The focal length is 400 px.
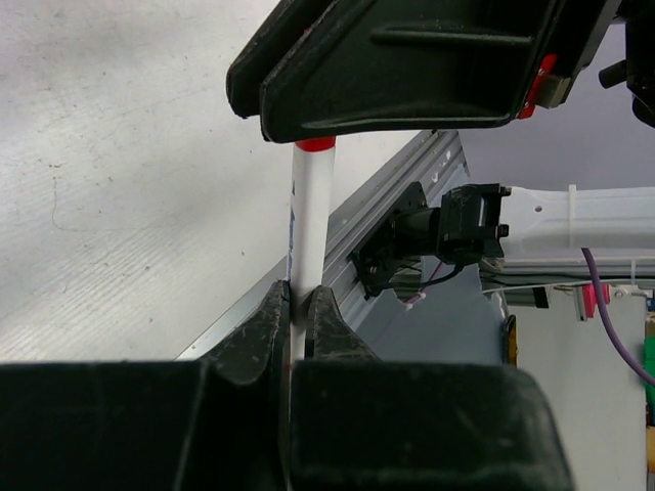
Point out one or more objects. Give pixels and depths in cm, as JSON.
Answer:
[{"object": "cap", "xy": [314, 144], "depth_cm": 11.2}, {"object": "barrel", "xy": [307, 221], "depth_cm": 12.4}]

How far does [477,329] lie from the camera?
77.9 cm

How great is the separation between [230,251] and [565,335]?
1522mm

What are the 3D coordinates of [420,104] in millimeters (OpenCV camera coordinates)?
(29, -42, 117)

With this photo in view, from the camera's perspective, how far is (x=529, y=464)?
0.029m

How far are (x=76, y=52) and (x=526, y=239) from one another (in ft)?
1.385

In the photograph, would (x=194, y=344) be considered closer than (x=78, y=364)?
No

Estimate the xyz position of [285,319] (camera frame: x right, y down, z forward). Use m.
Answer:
(-0.009, 0.019, 0.109)

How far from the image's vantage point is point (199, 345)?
318 millimetres

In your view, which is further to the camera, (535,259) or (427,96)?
(535,259)

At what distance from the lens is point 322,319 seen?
4.23 inches

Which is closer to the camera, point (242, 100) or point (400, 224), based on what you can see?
point (242, 100)

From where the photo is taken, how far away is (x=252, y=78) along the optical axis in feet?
0.342

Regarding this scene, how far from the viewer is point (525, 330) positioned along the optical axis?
152.0 cm

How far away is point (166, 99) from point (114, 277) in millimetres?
140

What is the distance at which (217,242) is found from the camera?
1.100ft

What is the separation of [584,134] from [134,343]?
68.9 centimetres

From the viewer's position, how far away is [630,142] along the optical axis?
59.6 cm
